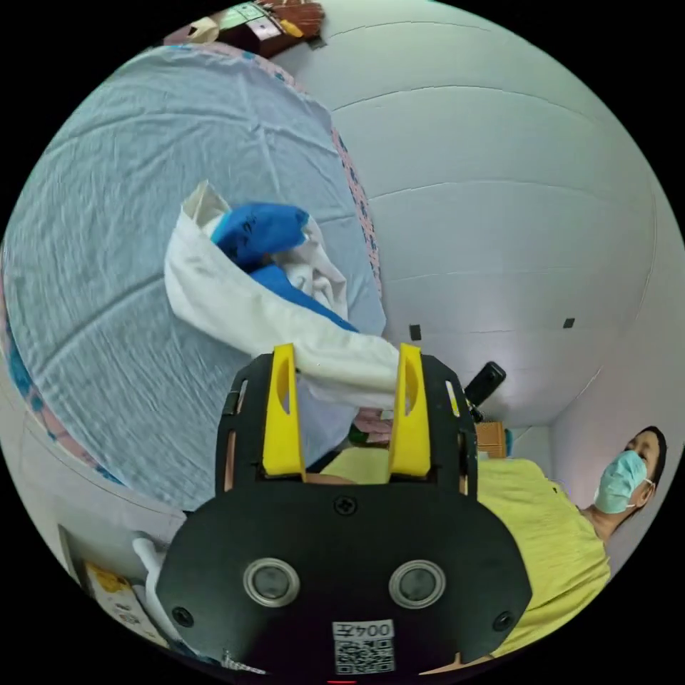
Input: Compared with pixel <184, 404>, is pixel <395, 243> farther from the camera? Return a boolean.
Output: True
Input: Compared with pixel <465, 370>, is pixel <437, 266> farther from the camera? Return a boolean.
Output: False
Input: Compared with pixel <455, 339>, is pixel <410, 284> farther from the camera? Return a boolean.
Output: False
